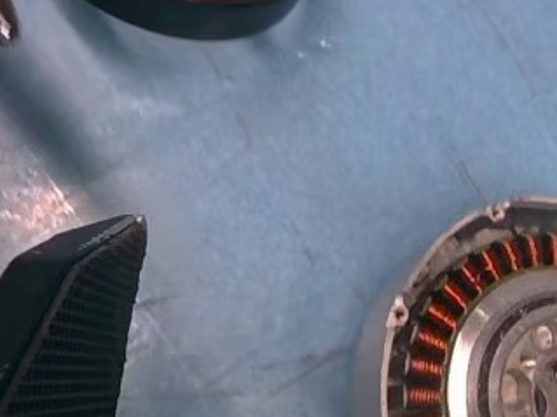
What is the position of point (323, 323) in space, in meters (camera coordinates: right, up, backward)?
(0.012, -0.031, -0.188)

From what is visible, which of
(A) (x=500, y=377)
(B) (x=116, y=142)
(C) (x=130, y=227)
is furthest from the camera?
(B) (x=116, y=142)

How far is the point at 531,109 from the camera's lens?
0.219 metres

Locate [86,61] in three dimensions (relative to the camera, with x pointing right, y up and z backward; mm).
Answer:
(-53, 41, -191)

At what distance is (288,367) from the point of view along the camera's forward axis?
182 millimetres

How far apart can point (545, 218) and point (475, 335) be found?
3.6 cm

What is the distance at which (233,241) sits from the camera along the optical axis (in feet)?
0.616

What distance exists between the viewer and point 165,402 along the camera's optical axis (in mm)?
174

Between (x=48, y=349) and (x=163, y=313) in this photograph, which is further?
(x=163, y=313)

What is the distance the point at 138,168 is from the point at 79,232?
0.098m

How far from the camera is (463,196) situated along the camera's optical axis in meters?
0.206

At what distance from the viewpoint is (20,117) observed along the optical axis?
18.4 centimetres

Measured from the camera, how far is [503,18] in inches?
8.87

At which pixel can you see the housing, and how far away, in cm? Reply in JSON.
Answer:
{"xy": [538, 400], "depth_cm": 16.4}

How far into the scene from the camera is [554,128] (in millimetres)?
219

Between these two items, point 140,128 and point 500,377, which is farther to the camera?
point 140,128

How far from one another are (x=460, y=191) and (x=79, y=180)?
11.0 centimetres

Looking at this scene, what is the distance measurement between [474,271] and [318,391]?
0.169 ft
